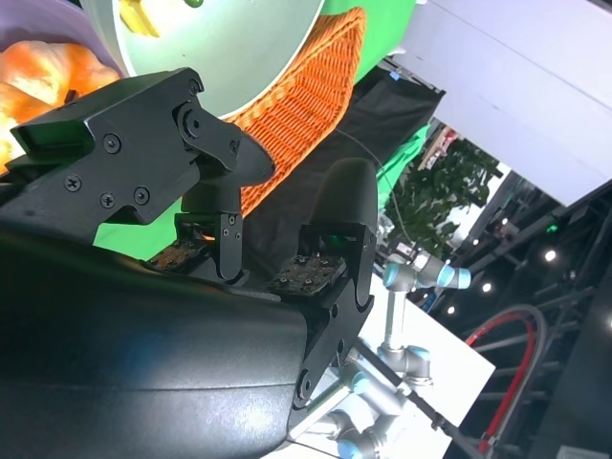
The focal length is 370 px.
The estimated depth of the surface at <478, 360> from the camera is 187 cm.
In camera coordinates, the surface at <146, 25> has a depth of 28 cm.
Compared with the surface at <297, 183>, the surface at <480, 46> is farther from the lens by 119 cm.
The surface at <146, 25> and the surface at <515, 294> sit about 552 cm from each other.
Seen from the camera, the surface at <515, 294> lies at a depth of 489 cm.
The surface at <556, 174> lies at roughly 250 cm from the camera.
